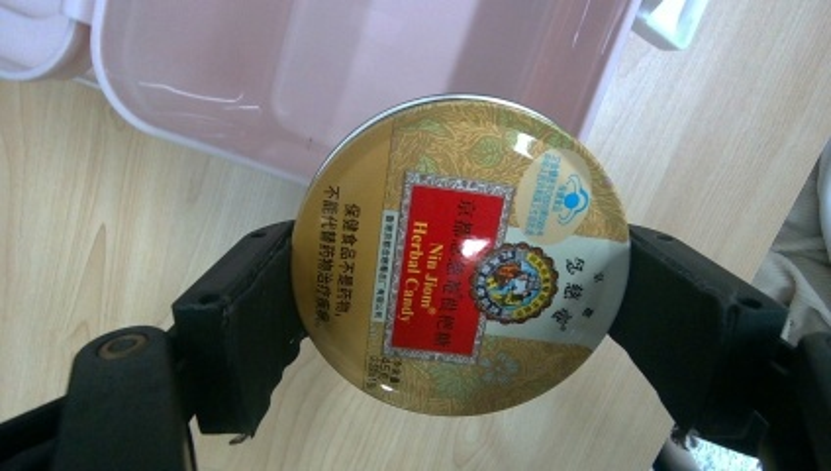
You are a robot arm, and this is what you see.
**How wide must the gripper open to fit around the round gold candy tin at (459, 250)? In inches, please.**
2.7 inches

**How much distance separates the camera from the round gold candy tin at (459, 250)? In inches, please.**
3.3 inches

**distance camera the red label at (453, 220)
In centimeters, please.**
8.2 centimeters

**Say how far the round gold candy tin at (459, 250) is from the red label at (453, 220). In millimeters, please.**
6 millimeters

